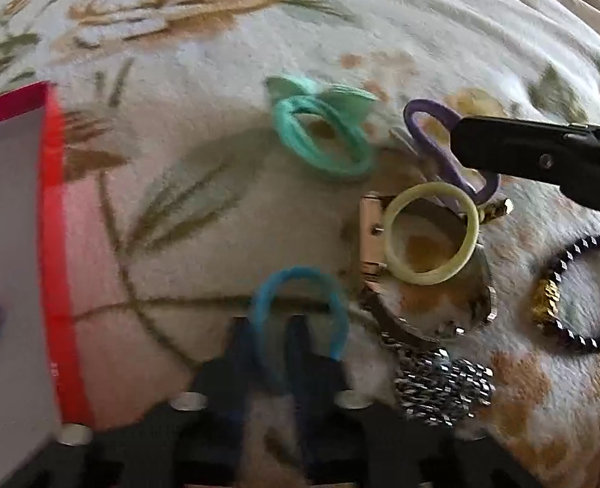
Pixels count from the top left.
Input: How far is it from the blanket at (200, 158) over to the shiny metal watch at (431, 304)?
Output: 107 millimeters
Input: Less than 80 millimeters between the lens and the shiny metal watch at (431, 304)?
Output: No
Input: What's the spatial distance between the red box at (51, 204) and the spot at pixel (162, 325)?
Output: 65 millimeters
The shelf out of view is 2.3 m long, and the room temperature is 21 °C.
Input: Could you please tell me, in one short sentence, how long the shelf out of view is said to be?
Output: The shelf is 2.3 m long.
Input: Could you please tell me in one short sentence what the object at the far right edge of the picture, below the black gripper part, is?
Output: It is a bracelet of dark beads with a gold-coloured piece.
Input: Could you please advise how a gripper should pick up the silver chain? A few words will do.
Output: Gently, avoiding snags or tangles.
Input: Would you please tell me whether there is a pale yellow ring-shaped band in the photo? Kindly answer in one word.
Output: Yes
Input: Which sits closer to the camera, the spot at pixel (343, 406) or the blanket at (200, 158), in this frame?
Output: The spot at pixel (343, 406)
